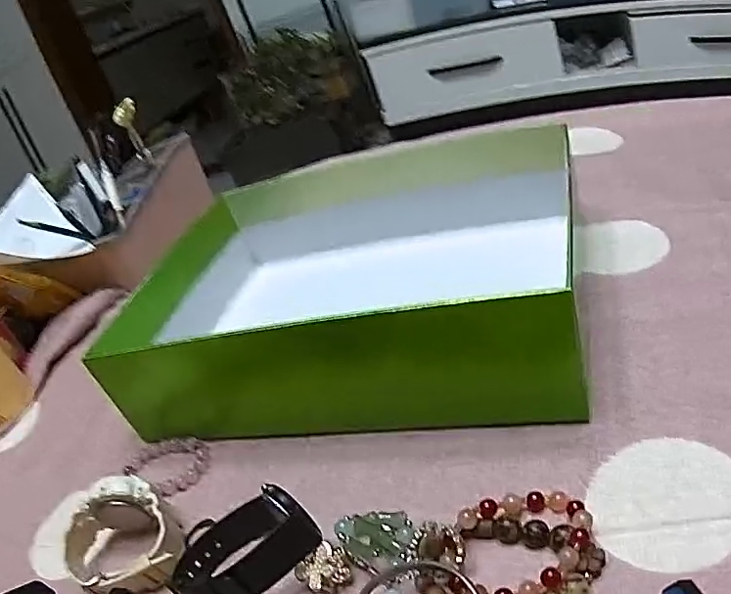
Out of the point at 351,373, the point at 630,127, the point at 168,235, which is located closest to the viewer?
the point at 351,373

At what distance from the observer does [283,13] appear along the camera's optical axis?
2.094 m

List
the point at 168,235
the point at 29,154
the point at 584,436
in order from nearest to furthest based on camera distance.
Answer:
the point at 584,436, the point at 168,235, the point at 29,154

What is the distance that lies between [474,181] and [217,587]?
1.042ft

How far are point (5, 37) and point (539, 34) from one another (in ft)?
7.579

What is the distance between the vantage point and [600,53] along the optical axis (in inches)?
68.39

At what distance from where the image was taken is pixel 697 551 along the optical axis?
18.7 centimetres

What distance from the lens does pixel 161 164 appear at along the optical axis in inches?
24.47

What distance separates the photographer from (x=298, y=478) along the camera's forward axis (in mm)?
296

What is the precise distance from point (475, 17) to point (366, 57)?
1.198ft

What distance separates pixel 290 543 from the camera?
0.226m

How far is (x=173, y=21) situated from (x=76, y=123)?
136.7 cm

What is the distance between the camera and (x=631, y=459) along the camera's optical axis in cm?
23.5

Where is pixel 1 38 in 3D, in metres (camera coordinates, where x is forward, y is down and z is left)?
(2.286, -1.309, 1.700)

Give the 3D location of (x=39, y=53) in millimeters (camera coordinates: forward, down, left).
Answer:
(2328, -1190, 1482)

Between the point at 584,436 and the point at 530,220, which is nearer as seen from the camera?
the point at 584,436

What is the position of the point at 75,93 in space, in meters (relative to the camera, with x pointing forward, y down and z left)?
(2.485, -1.005, 1.340)

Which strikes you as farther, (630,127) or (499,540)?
(630,127)

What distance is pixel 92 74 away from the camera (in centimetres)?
259.4

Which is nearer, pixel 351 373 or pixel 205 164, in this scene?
pixel 351 373

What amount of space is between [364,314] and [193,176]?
479 mm

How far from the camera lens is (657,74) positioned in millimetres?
1670

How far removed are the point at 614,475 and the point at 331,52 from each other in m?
2.022
